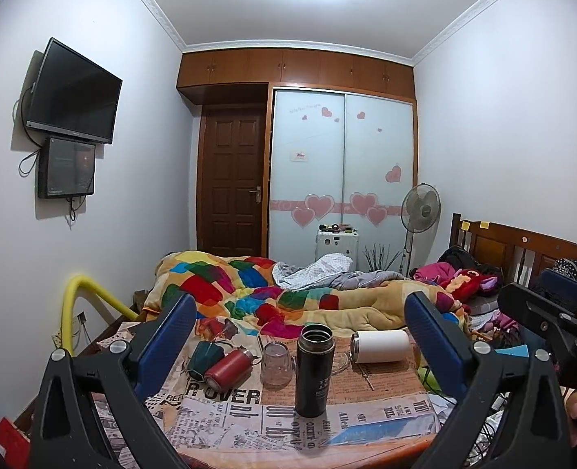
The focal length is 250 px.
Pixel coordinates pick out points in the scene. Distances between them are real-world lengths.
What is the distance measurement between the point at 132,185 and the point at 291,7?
191.5 centimetres

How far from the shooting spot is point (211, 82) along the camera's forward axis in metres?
2.122

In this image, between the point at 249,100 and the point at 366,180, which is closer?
the point at 366,180

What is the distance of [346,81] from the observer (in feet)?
6.969

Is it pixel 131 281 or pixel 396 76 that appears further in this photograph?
pixel 396 76

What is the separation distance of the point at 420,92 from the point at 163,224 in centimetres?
295.4

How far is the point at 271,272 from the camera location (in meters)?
1.328

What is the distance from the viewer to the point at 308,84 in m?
2.135

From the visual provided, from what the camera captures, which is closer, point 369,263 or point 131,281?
point 131,281

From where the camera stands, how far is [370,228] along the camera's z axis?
240.8 cm

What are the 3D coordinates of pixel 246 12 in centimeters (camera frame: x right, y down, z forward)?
(-38.9, -185.5, 146.4)

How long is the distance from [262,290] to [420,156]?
6.879 ft

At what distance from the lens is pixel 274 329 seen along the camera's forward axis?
836 millimetres

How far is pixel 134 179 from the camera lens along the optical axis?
1674 millimetres

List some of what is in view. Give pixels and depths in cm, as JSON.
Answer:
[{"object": "black flask", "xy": [315, 370], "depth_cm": 36.3}, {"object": "bench", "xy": [382, 417], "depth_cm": 37.5}, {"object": "patchwork quilt", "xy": [259, 290], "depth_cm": 115.0}, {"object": "dark green cup", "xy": [205, 358], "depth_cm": 49.0}]

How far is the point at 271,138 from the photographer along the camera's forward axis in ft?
7.451

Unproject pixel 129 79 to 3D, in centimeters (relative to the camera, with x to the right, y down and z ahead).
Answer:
(-118.3, -110.0, 128.7)

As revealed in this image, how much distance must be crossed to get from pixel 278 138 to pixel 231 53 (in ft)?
3.613
